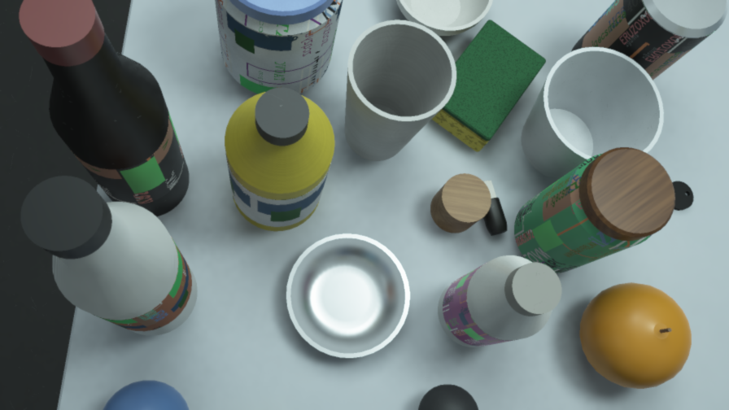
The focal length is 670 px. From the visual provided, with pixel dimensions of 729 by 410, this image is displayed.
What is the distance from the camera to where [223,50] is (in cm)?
50.3

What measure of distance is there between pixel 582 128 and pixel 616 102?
0.041m

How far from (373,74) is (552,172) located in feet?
0.538

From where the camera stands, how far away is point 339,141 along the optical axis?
1.739ft

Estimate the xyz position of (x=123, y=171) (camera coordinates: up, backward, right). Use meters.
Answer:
(0.019, -0.388, -0.139)

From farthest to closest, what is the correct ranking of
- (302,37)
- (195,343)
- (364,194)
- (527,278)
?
(364,194), (195,343), (302,37), (527,278)

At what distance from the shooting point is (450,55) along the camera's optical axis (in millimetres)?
440

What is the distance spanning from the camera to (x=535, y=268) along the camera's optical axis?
0.391 meters

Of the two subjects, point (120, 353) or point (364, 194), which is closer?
point (120, 353)

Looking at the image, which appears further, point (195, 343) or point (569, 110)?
point (569, 110)

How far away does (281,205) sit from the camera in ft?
1.419

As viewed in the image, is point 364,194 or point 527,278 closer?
point 527,278

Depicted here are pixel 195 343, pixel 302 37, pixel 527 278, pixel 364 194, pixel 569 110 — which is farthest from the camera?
pixel 569 110

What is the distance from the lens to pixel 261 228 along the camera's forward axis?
1.650 feet

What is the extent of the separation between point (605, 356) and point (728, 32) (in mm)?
342

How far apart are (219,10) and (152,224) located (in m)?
0.177

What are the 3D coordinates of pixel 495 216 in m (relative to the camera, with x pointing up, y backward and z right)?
(-0.009, -0.517, 0.101)

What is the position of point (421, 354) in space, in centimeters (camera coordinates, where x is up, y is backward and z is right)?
(-11.0, -49.6, 4.2)

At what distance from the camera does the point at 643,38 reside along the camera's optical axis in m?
0.479

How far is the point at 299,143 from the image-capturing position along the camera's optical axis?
1.274 ft

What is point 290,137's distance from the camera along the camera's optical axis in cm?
37.0

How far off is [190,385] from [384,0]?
344 millimetres

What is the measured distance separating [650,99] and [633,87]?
0.057 ft
